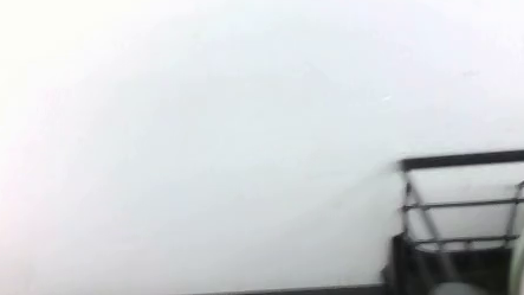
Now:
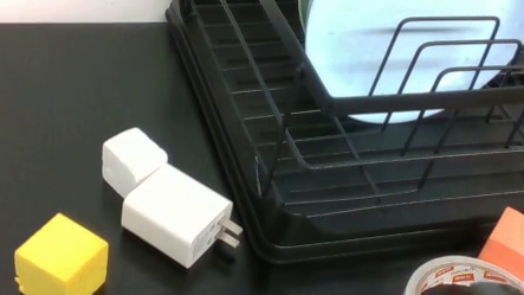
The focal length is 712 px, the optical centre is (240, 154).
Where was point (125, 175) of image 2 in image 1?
out of view
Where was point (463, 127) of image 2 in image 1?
out of view
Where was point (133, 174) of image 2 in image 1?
out of view
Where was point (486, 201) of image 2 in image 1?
out of view
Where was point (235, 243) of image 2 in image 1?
out of view
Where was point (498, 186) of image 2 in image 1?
out of view
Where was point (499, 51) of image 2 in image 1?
out of view
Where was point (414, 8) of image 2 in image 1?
out of view
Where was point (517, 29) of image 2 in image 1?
out of view
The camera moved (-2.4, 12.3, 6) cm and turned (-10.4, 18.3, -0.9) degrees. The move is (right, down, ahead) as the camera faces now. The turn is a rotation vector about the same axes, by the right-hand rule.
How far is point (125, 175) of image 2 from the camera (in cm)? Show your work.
In image 1: out of view, so can't triangulate
Depth by eye ≈ 48.0 cm
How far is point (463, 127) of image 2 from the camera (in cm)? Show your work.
In image 1: out of view, so can't triangulate
Depth by eye ≈ 60.8 cm
